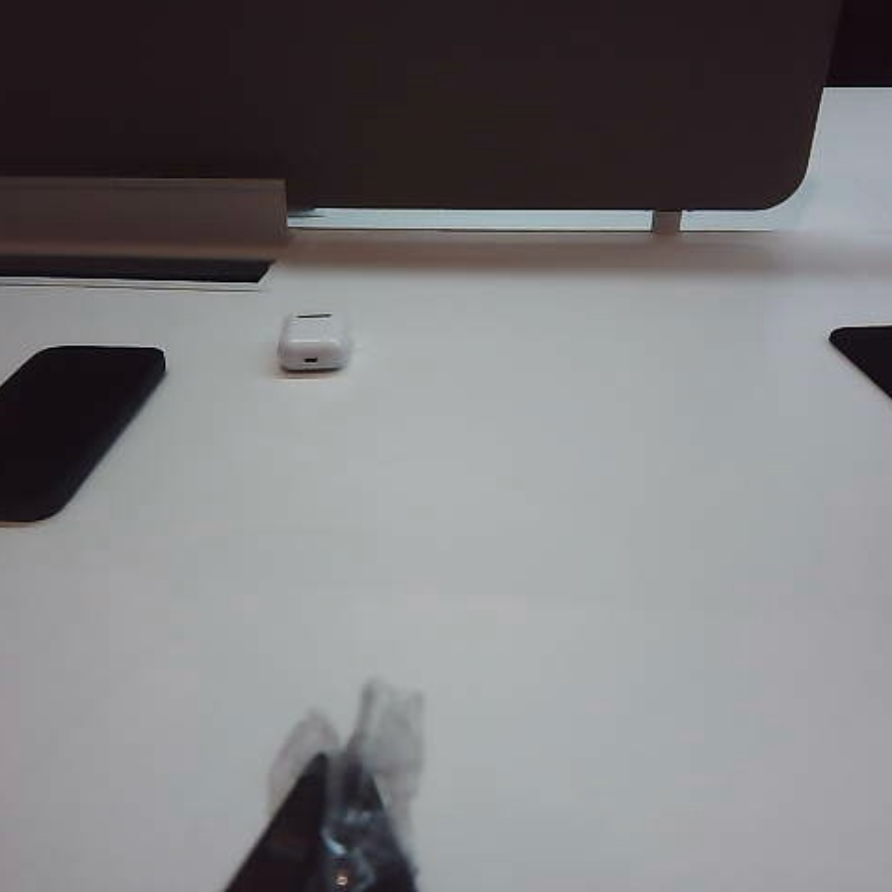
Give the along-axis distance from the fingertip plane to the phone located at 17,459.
About 11.3 inches.
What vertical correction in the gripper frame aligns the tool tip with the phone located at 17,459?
In the tool frame, the vertical correction needed to align with the phone located at 17,459 is 5.7 inches down.
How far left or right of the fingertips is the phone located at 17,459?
Roughly 7.6 inches left for the phone located at 17,459.
